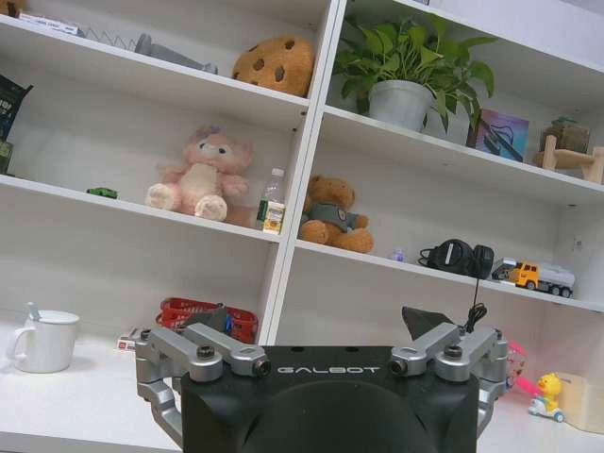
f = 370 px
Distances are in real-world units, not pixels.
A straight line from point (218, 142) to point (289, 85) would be 9.5 in long.
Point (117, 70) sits 36.0 in from the camera.
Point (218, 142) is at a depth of 39.5 in.
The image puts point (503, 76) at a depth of 46.7 in.
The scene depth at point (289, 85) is 38.4 in.
